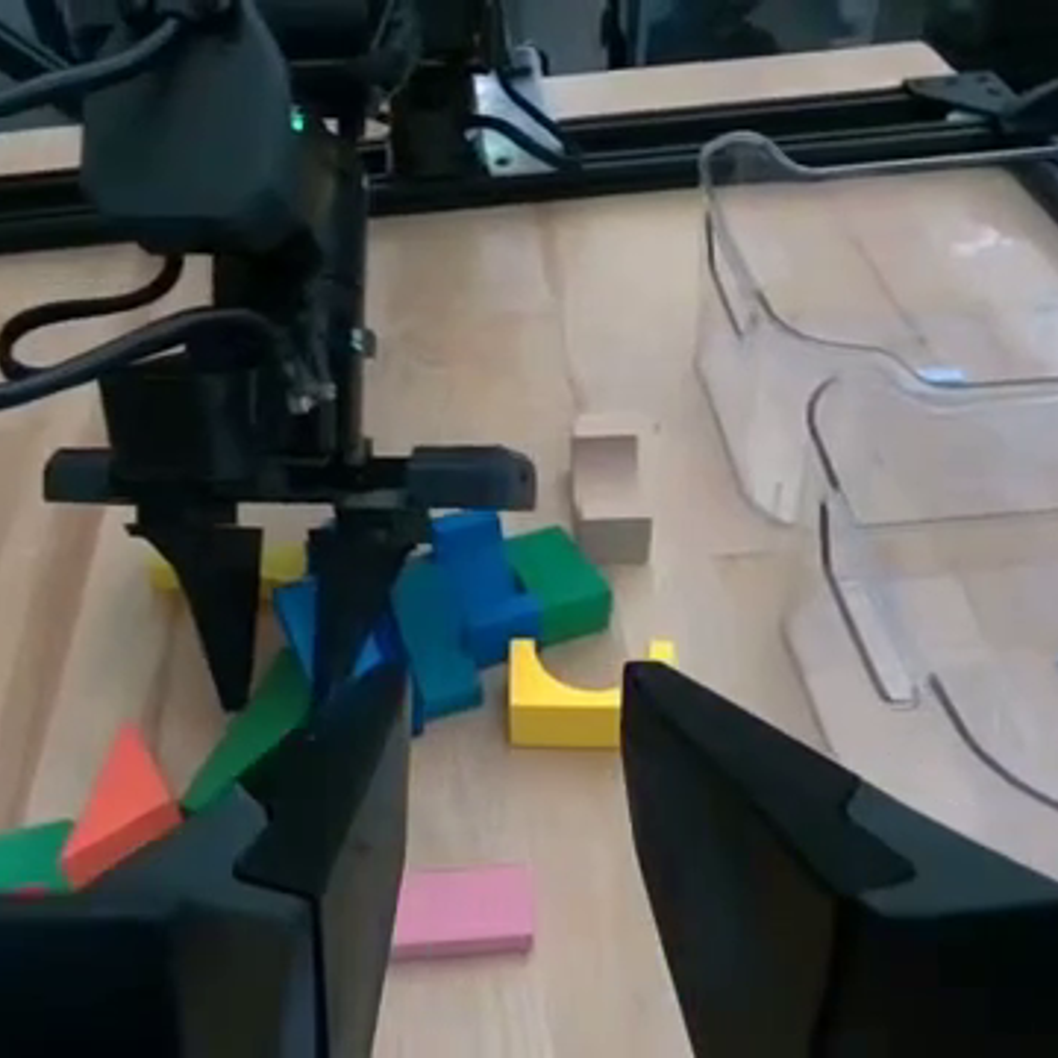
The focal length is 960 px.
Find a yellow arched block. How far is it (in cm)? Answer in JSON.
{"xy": [568, 718], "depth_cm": 34.3}
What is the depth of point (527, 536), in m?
0.418
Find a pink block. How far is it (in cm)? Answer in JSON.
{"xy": [462, 912], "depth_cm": 31.0}
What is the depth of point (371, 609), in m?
0.346
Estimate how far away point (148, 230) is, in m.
0.267
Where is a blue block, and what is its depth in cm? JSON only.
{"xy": [442, 671], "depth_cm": 37.0}
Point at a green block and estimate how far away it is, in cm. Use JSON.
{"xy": [553, 571], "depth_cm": 39.0}
